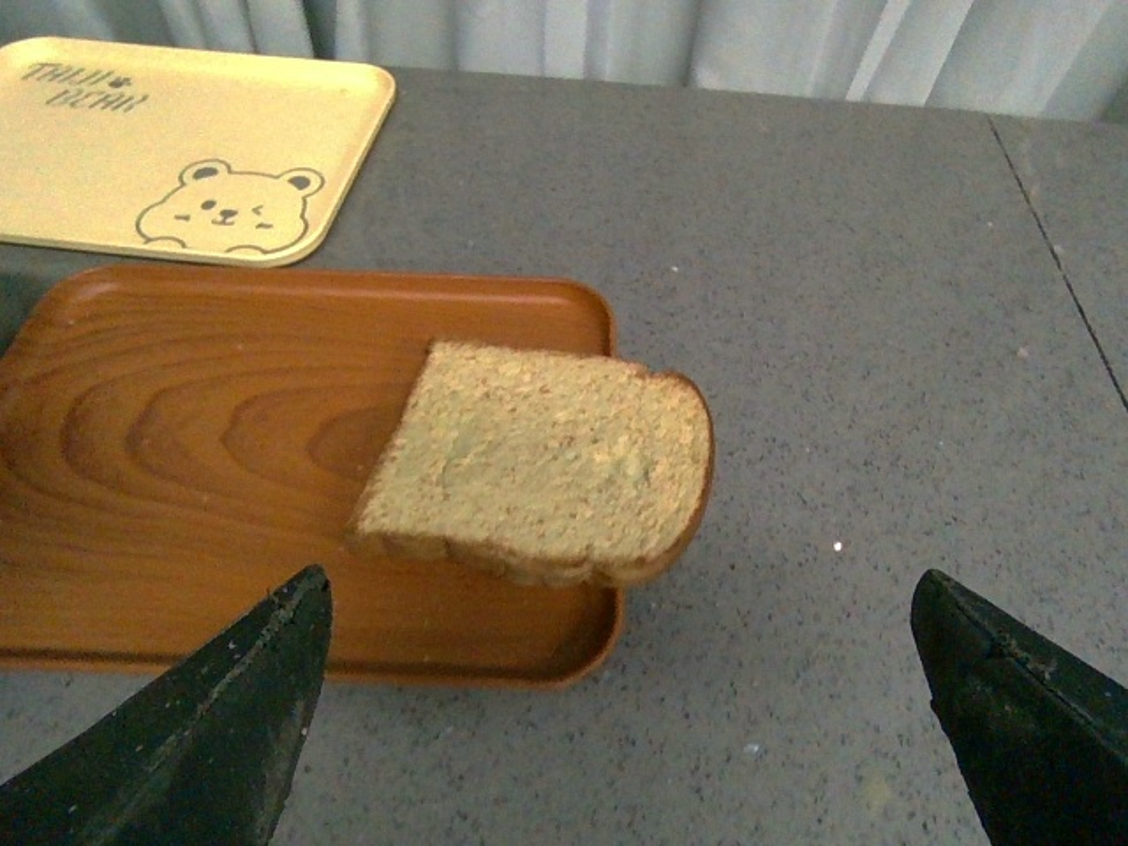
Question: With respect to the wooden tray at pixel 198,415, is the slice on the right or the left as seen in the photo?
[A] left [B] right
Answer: B

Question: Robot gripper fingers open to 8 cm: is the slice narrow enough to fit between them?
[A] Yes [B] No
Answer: B

